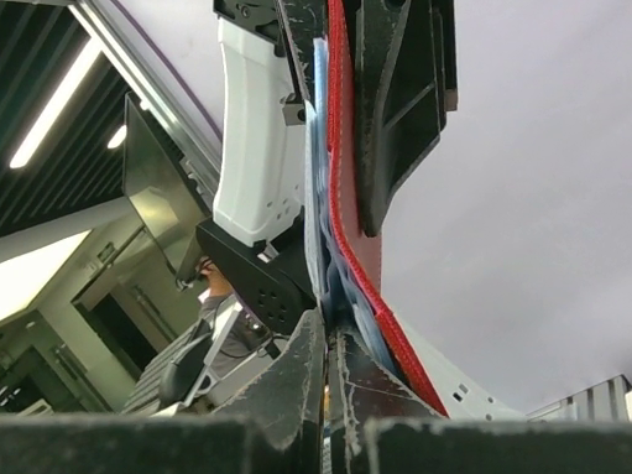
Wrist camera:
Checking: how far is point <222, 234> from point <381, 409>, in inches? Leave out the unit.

15.1

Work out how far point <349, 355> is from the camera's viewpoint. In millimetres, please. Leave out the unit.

106

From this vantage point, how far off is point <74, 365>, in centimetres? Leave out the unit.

467.5

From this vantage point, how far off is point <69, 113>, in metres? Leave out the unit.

3.440

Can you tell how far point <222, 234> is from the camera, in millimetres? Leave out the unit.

452

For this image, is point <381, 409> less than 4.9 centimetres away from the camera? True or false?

false

